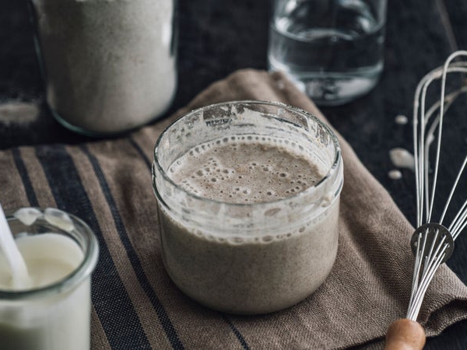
Operator: Which is farther away in this picture, the surface at [85, 141] or the small glass jar @ [255, 230]? Tell me briefly.
Robot: The surface at [85, 141] is the farther one.
Operator: Which object lies further away from the lens, the surface at [199, 299] or the surface at [191, 55]? Tell me briefly.
Robot: The farther one is the surface at [191, 55].
Operator: Depth reading at the surface at [354, 266], in m? Tell me briefly.
Robot: It's 0.683 m away.
